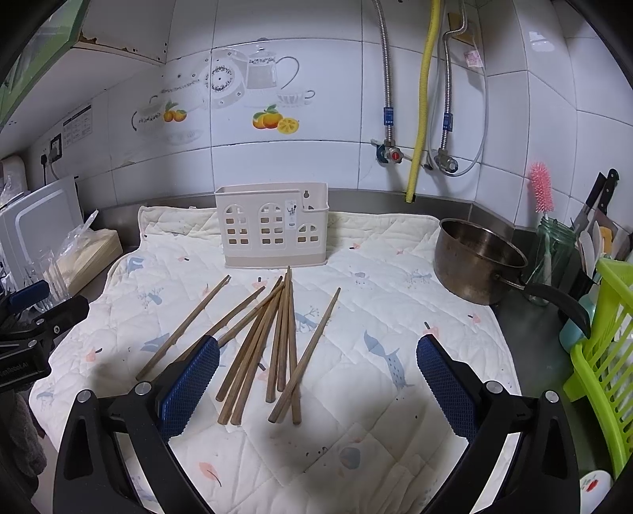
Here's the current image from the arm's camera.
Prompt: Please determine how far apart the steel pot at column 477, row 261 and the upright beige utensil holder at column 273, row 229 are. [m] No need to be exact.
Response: 0.33 m

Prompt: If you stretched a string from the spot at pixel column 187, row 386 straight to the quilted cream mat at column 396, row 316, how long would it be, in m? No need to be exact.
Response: 0.30 m

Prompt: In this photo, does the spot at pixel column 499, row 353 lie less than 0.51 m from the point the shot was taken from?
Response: yes

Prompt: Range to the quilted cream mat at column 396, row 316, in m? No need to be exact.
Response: 0.33 m

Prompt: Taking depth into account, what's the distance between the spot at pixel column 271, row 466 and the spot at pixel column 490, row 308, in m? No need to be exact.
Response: 0.41 m

